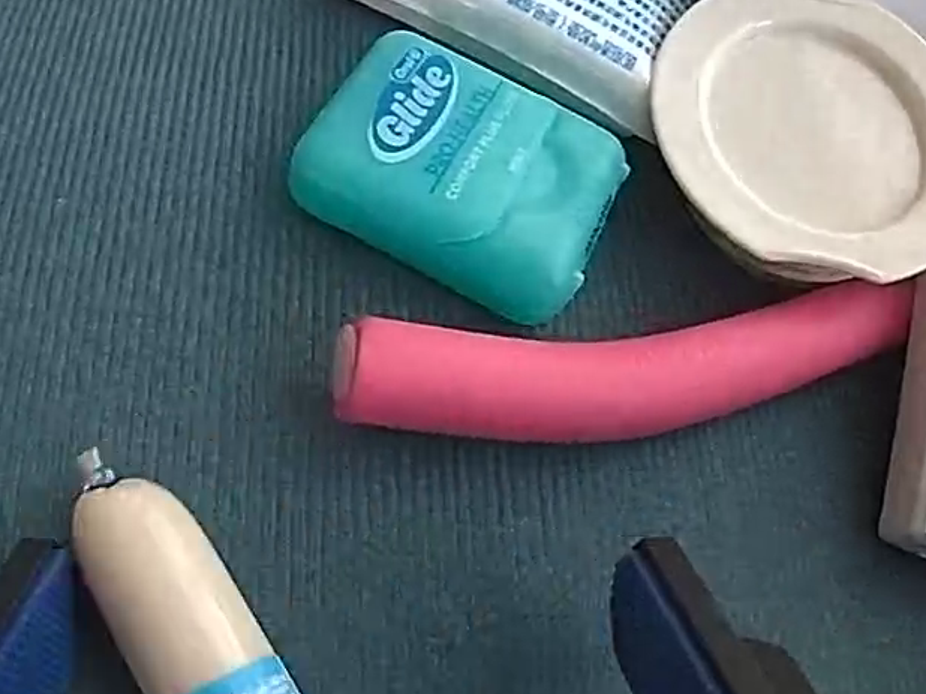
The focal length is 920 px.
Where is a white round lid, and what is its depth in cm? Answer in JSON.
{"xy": [818, 135], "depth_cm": 14.8}
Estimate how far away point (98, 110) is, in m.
0.16
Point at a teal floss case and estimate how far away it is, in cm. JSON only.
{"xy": [451, 170], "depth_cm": 14.2}
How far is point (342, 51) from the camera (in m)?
0.17
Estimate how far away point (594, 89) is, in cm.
15.9
